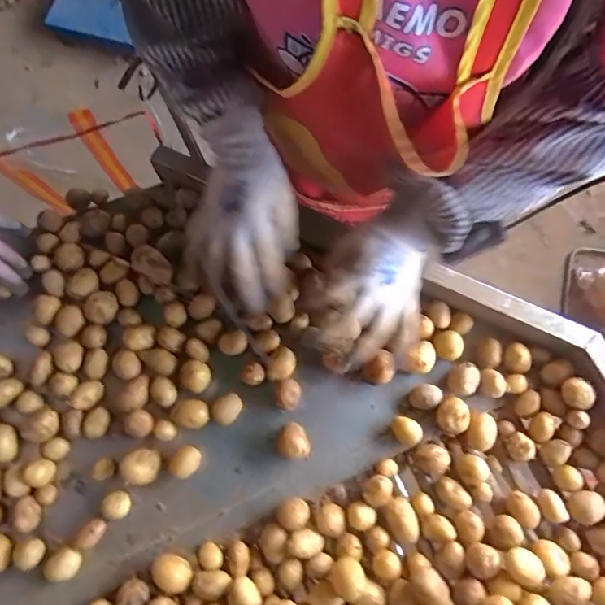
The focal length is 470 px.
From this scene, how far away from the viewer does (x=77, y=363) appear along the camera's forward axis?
53.5cm

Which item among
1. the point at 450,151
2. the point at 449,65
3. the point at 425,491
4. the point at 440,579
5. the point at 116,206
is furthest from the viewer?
the point at 116,206

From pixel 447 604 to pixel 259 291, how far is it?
1.153 feet

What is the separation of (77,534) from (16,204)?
0.613 metres

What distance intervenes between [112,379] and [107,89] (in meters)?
1.316

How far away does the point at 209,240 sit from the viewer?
462 millimetres

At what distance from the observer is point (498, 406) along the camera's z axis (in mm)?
537

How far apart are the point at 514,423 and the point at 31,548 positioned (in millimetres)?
528

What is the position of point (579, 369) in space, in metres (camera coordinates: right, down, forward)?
(0.308, 0.075, 0.519)

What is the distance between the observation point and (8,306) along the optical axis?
1.838 feet

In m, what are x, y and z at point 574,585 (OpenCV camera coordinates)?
(0.260, 0.270, 0.446)

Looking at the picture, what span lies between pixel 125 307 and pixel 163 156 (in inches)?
7.54

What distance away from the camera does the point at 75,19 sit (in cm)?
147.4

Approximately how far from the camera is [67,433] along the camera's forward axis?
1.713 ft

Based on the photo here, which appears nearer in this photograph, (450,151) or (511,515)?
(450,151)

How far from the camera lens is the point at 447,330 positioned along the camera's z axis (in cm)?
54.0

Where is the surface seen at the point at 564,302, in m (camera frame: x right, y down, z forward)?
(0.770, -0.001, 1.371)

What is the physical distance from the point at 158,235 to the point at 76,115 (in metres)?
0.268

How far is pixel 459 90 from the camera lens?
0.310m

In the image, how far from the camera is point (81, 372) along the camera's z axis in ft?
1.741

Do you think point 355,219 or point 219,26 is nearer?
point 219,26

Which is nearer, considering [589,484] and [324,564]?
[324,564]

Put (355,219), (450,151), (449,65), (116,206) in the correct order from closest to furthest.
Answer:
(449,65) < (450,151) < (116,206) < (355,219)
